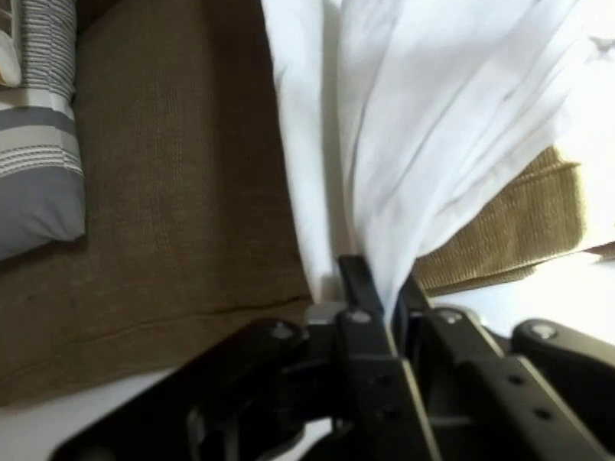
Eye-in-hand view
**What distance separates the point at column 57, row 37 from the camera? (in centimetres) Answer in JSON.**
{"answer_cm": 66.0}

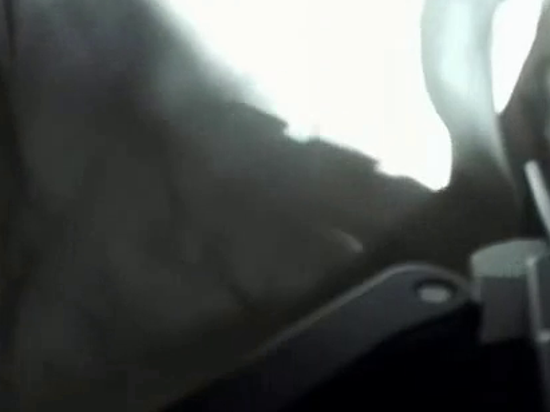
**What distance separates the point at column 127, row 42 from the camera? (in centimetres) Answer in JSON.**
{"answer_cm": 16.5}

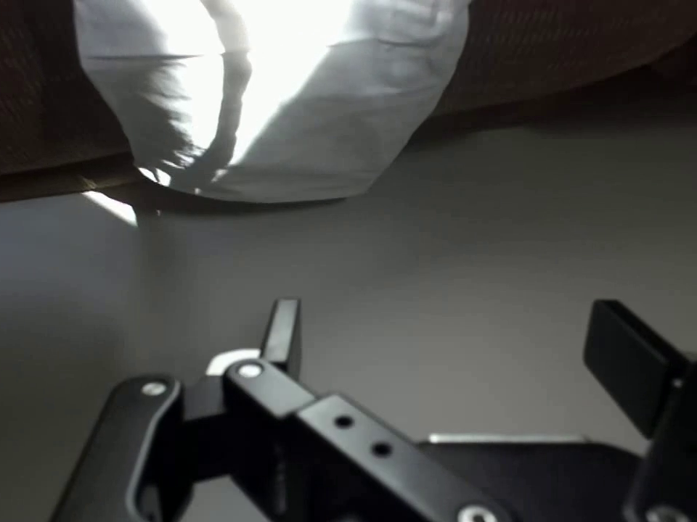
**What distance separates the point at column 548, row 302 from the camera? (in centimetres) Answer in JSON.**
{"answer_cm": 36.0}

